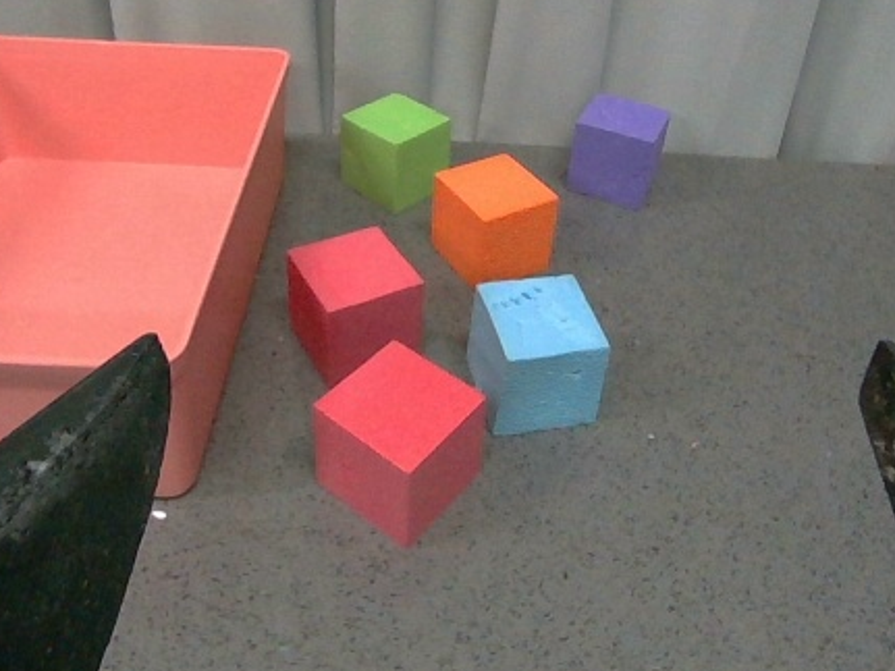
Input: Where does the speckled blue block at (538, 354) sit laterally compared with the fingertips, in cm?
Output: 4.4 to the right
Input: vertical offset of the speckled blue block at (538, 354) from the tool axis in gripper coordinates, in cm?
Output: 20.4 down
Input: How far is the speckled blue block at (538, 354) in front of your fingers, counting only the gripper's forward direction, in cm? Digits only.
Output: 25.1
